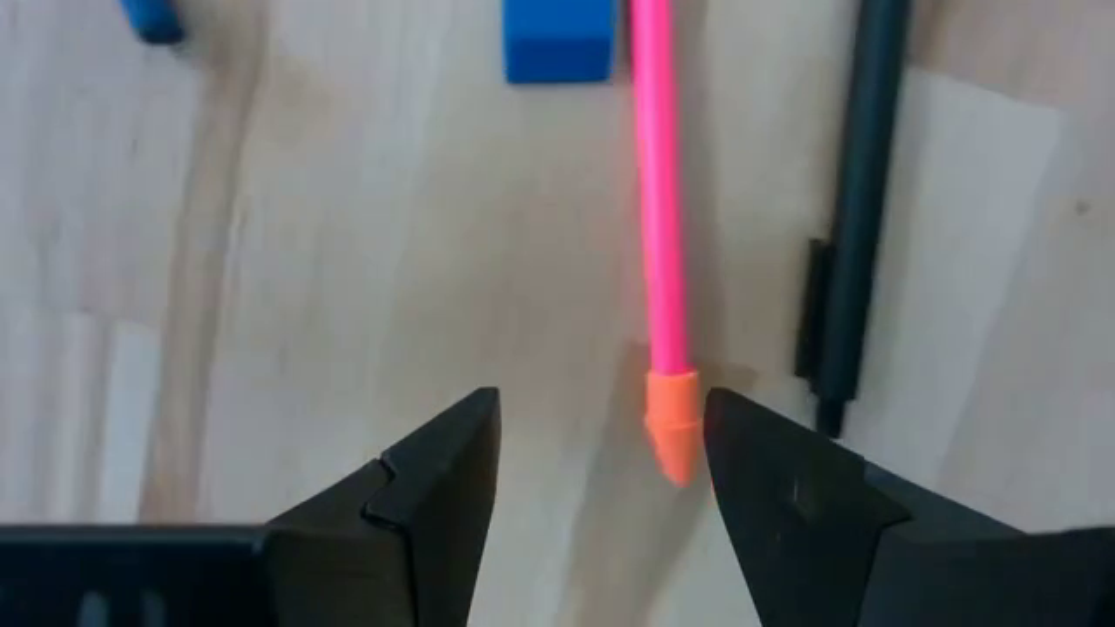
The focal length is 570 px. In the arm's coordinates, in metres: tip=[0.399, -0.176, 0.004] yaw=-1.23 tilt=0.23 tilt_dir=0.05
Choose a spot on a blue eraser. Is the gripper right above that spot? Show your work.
Blue eraser: pixel (560, 32)
Going straight down, the gripper lands at: (602, 396)
Offset right in the picture ≈ -0.009 m
Offset up in the picture ≈ 0.074 m
Picture right, in the arm's axes = (cos(yaw), sin(yaw)) = (cos(-1.23), sin(-1.23)) = (0.334, -0.942)
Picture up, in the arm's axes = (-sin(yaw), cos(yaw)) = (0.942, 0.334)
Move = offset right · picture right + offset up · picture up = -0.009 · (0.334, -0.942) + 0.074 · (0.942, 0.334) = (0.067, 0.033) m
Goal = tip + move = (0.399, -0.176) + (0.067, 0.033) = (0.466, -0.143) m
Length of the move = √(0.067² + 0.033²) = 0.075 m
Lined up (within 0.02 m)? 0.075 ≥ 0.02, so no
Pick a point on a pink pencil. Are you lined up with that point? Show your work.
Pink pencil: pixel (671, 377)
Going straight down, the gripper lands at: (602, 396)
Offset right in the picture ≈ 0.014 m
Offset up in the picture ≈ 0.006 m
Picture right, in the arm's axes = (cos(yaw), sin(yaw)) = (cos(-1.23), sin(-1.23)) = (0.334, -0.942)
Picture up, in the arm's axes = (-sin(yaw), cos(yaw)) = (0.942, 0.334)
Move = offset right · picture right + offset up · picture up = 0.014 · (0.334, -0.942) + 0.006 · (0.942, 0.334) = (0.010, -0.011) m
Goal = tip + move = (0.399, -0.176) + (0.010, -0.011) = (0.409, -0.187) m
Length of the move = √(0.010² + (-0.011)²) = 0.015 m
Lined up (within 0.02 m)? 0.015 < 0.02, so yes
